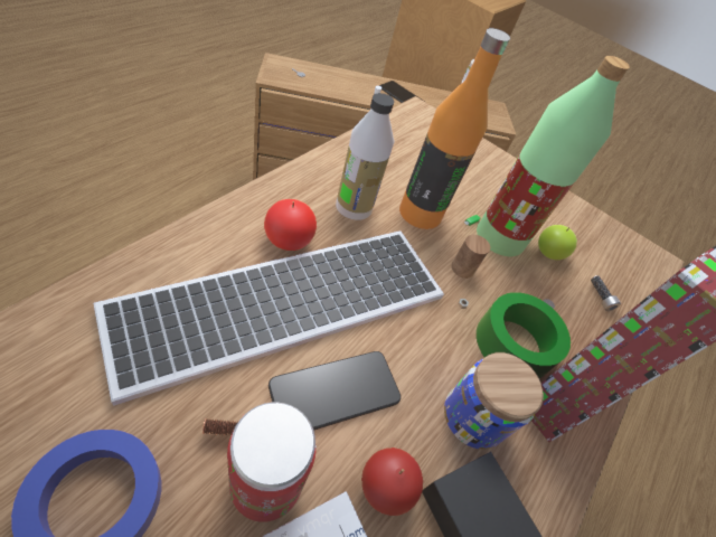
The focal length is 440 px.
Could you check which is nearer to the camera, the jar at 492,401 or the bottle at 366,160? Answer: jar
i need the depth for the spot at 687,320
In inches, please. Answer: 14.4
Depth-wise, which is further back, the spot at 508,216 or the spot at 126,401? Answer: spot at 508,216
Which is farther away in this picture, the spot at 458,101 or the spot at 572,320? Answer: spot at 572,320
